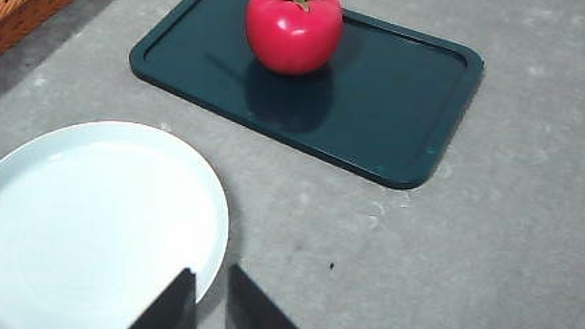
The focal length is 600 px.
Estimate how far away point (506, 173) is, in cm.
43.6
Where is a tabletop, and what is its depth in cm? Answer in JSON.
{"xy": [493, 266], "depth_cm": 39.0}
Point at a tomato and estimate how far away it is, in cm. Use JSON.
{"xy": [294, 26], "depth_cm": 45.5}
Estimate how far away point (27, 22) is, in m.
0.54
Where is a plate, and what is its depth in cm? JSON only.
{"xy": [87, 239], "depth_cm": 41.1}
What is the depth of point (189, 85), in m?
0.50
